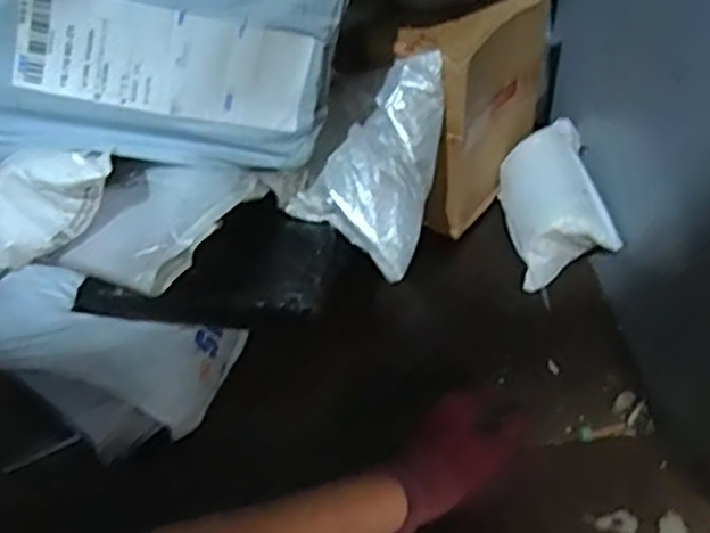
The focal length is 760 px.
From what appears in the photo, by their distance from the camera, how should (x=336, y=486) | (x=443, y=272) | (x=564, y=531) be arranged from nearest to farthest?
(x=336, y=486), (x=564, y=531), (x=443, y=272)

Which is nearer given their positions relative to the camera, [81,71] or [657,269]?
[81,71]

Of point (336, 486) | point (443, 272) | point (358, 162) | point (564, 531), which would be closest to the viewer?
point (336, 486)

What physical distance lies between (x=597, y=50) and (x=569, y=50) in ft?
0.179

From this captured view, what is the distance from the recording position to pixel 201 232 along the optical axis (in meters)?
0.538

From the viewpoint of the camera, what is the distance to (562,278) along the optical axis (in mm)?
772

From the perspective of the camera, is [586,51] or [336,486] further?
[586,51]

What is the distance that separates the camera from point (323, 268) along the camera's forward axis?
60.9 centimetres

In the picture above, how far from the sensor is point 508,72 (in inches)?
28.36

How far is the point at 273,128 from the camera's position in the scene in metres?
0.591

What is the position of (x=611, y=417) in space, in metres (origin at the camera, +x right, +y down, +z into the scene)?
(0.229, 0.134, 0.685)

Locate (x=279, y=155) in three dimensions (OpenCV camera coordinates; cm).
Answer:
(-6.0, -8.9, 60.2)

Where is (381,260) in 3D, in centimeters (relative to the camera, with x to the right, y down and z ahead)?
(2.2, -0.5, 62.8)

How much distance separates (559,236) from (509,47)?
0.603 ft

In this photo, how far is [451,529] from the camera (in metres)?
0.572

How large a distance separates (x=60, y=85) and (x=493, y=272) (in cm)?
45.7

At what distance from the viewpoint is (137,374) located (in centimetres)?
63.5

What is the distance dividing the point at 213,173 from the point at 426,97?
0.202m

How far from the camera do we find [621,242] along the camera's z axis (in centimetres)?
72.0

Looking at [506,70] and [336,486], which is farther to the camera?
[506,70]

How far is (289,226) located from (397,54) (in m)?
0.177

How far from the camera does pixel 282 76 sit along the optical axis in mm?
574

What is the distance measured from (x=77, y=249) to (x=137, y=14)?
0.176m
